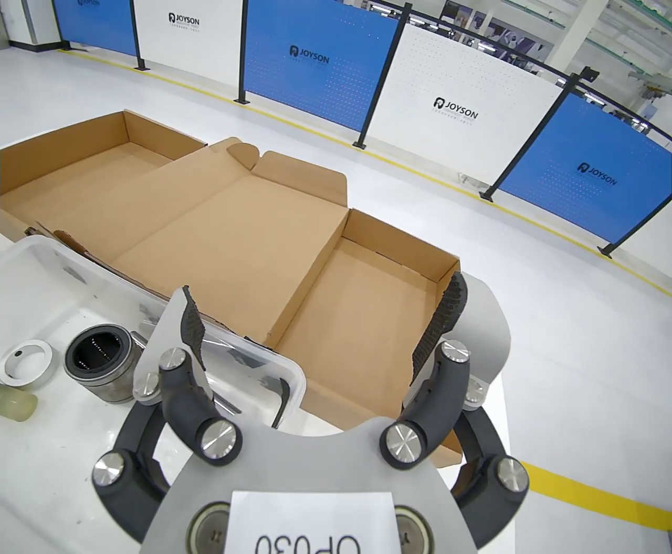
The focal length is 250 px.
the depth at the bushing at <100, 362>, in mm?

Approx. 234 mm

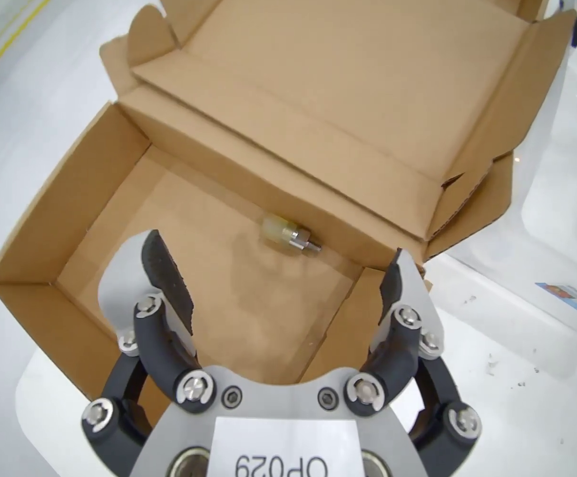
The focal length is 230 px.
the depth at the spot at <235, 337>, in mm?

Approx. 220 mm

